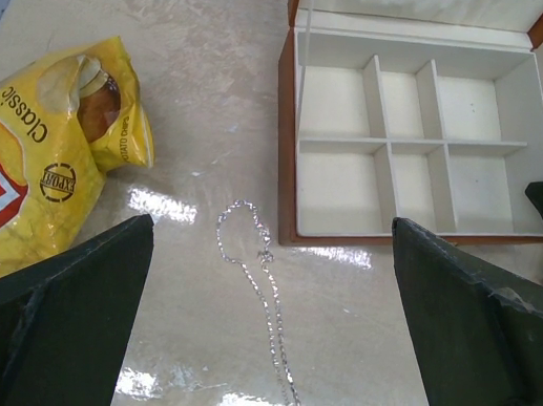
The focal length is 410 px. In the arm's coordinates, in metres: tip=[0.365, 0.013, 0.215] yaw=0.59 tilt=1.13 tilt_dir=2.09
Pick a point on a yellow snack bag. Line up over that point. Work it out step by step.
Yellow snack bag: at (36, 144)
Going straight down, the gripper lands at: (241, 252)
Gap right in the image ≈ -0.134 m
Gap up in the image ≈ 0.060 m
Image right, in the arm's axes = (cos(yaw), sin(yaw)) = (cos(0.59), sin(0.59)) = (0.831, 0.556)
Image up, in the arm's axes = (-sin(yaw), cos(yaw)) = (-0.556, 0.831)
Move = gap right × image right + gap up × image up = -0.134 × (0.831, 0.556) + 0.060 × (-0.556, 0.831) = (-0.145, -0.025) m
Target = tip + move = (0.365, 0.013) + (-0.145, -0.025) = (0.220, -0.012) m
Length of the move = √((-0.145)² + (-0.025)²) = 0.147 m
Already lined up (within 0.02 m)? 0.147 ≥ 0.02, so no
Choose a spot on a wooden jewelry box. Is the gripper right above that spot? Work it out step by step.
Wooden jewelry box: at (414, 112)
Going straight down, the gripper lands at: (241, 252)
Gap right in the image ≈ 0.160 m
Gap up in the image ≈ 0.133 m
Image right, in the arm's axes = (cos(yaw), sin(yaw)) = (cos(0.59), sin(0.59)) = (0.831, 0.556)
Image up, in the arm's axes = (-sin(yaw), cos(yaw)) = (-0.556, 0.831)
Move = gap right × image right + gap up × image up = 0.160 × (0.831, 0.556) + 0.133 × (-0.556, 0.831) = (0.059, 0.199) m
Target = tip + move = (0.365, 0.013) + (0.059, 0.199) = (0.424, 0.212) m
Length of the move = √(0.059² + 0.199²) = 0.208 m
Lined up (within 0.02 m)? 0.208 ≥ 0.02, so no
